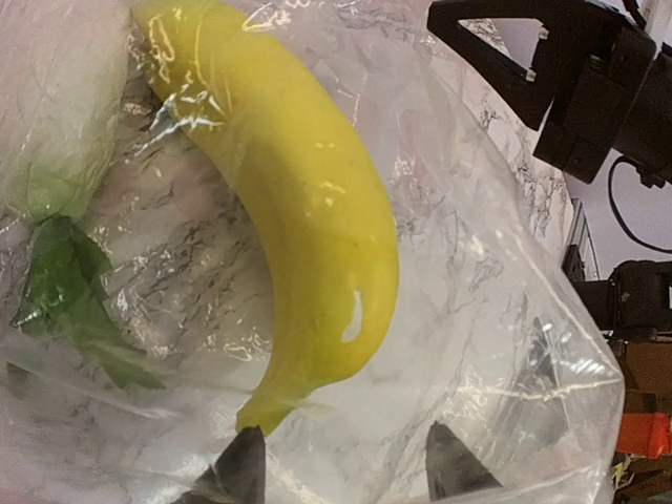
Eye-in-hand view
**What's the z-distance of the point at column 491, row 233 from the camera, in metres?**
about 0.289 m

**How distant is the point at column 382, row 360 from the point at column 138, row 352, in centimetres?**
about 13.1 cm

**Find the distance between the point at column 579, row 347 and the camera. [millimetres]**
about 358 mm

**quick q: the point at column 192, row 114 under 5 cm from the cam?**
nope

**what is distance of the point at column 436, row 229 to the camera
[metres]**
about 0.240 m

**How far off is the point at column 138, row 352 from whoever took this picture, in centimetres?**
about 12.2 cm

